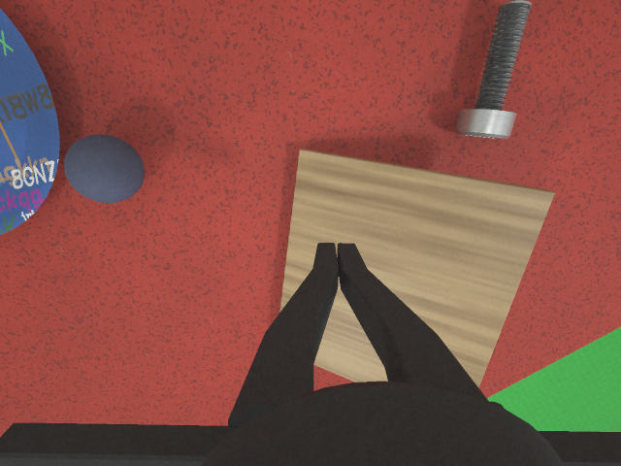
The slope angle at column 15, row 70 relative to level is 24°.
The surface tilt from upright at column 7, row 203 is 66°.
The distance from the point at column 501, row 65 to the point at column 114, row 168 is 22.0 centimetres.
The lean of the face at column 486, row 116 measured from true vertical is 62°.
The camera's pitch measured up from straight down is 19°.
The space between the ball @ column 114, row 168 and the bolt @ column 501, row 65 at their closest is 19.1 centimetres.
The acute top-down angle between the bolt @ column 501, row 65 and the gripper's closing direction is 85°.
